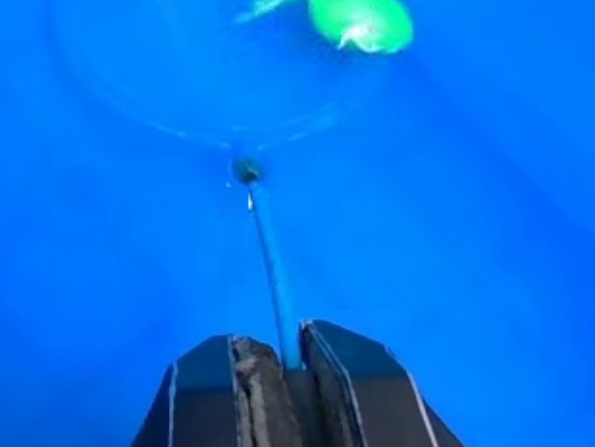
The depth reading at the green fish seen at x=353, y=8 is 0.17 metres.
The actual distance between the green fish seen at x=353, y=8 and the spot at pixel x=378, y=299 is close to 0.06 metres.
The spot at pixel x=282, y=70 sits 0.17 metres from the camera.
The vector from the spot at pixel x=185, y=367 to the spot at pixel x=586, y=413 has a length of 0.11 metres.
